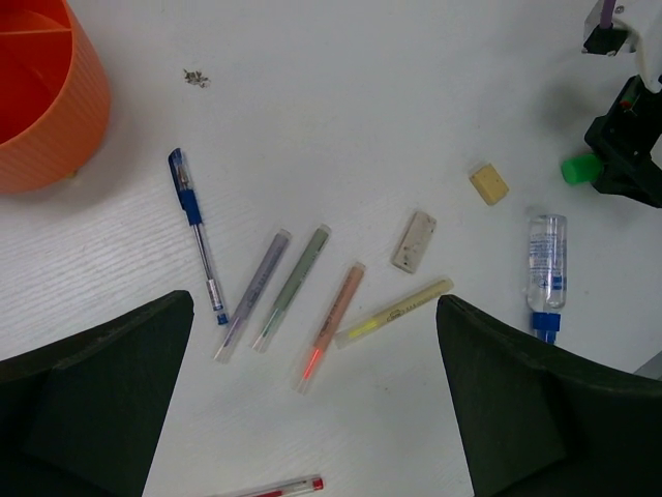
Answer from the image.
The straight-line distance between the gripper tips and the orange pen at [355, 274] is 19.9 centimeters.
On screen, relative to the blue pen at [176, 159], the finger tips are lower.
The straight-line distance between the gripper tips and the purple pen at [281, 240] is 19.3 centimeters.
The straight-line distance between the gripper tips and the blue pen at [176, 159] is 23.7 centimeters.
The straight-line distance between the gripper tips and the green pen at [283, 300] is 18.5 centimeters.
